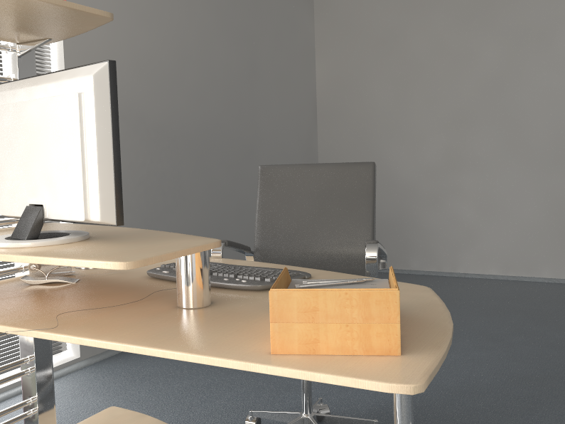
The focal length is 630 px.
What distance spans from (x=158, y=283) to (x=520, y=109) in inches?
164

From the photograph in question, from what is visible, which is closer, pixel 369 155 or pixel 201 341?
pixel 201 341

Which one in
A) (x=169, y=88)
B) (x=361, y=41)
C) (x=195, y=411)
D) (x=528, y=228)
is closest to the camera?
(x=195, y=411)

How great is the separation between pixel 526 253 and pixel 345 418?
336cm

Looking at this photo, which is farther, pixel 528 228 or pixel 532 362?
pixel 528 228

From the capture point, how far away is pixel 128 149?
12.0 feet

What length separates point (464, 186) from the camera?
5383 millimetres

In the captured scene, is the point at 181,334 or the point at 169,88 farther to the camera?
the point at 169,88

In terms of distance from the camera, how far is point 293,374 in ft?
3.40

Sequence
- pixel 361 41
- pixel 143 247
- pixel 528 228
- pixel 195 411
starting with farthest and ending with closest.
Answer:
1. pixel 361 41
2. pixel 528 228
3. pixel 195 411
4. pixel 143 247

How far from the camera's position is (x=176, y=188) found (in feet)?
13.3

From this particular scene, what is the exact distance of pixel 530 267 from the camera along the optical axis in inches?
205

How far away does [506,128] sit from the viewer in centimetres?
518

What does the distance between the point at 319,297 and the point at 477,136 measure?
179 inches

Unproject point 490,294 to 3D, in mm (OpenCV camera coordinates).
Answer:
(1546, 616, 4739)

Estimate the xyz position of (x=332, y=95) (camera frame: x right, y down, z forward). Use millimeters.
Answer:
(464, -1085, 5867)

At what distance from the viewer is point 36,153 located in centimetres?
154

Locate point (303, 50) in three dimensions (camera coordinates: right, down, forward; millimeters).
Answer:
(186, -1457, 5676)

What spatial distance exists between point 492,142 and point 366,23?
1.55m

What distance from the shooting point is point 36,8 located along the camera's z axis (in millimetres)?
1517

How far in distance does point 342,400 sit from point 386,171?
10.5 feet

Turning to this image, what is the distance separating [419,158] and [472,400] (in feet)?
10.1

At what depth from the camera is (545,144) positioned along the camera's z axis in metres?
5.06
